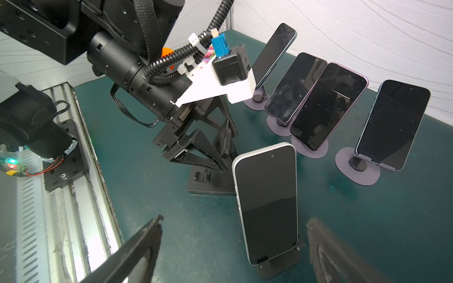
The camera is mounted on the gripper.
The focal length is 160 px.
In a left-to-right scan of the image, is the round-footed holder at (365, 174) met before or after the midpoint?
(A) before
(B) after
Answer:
B
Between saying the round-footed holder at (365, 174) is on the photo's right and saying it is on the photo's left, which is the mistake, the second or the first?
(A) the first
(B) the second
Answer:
B
